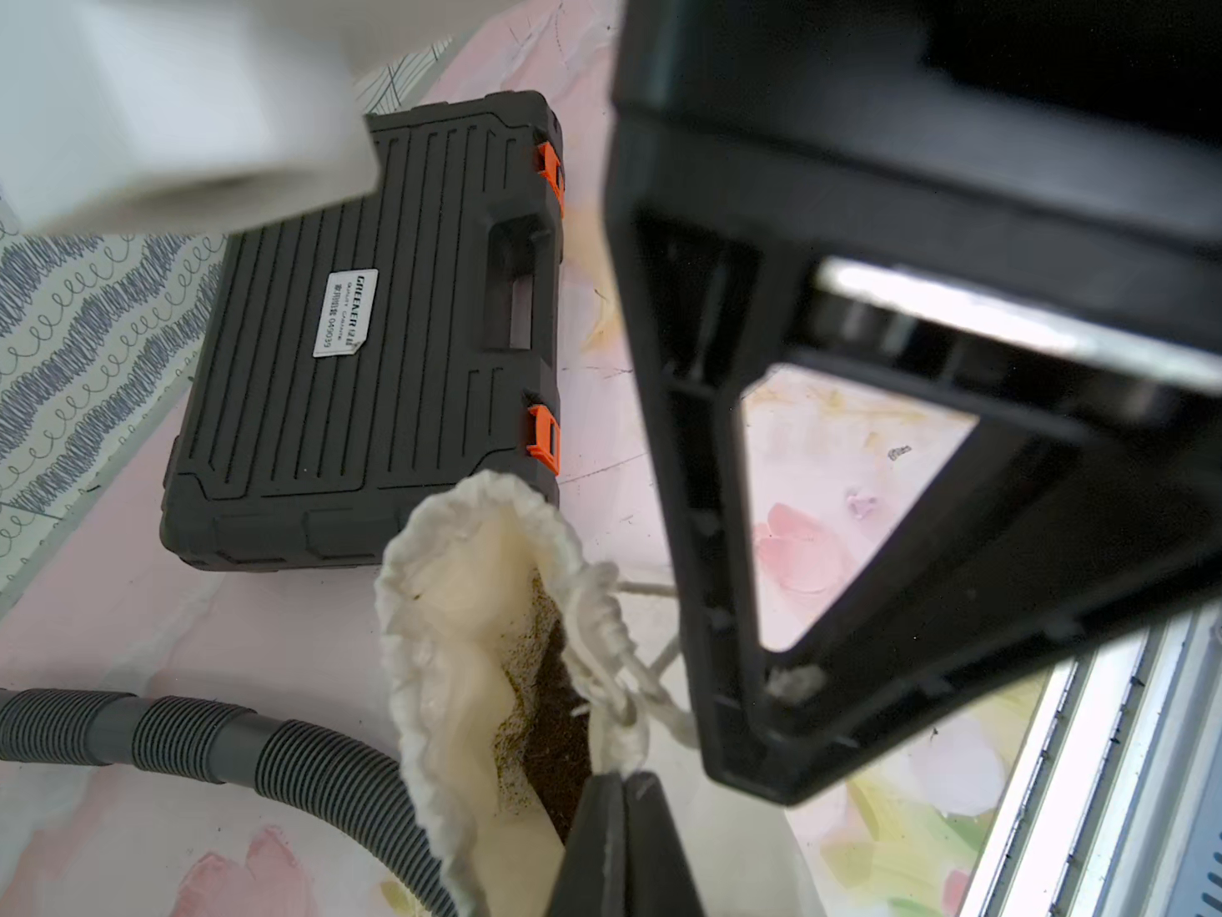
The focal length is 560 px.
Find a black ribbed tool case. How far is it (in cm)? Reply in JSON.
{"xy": [374, 384], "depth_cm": 39.8}
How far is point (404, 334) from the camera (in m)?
0.410
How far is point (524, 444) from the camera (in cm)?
37.4
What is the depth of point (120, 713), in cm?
39.1
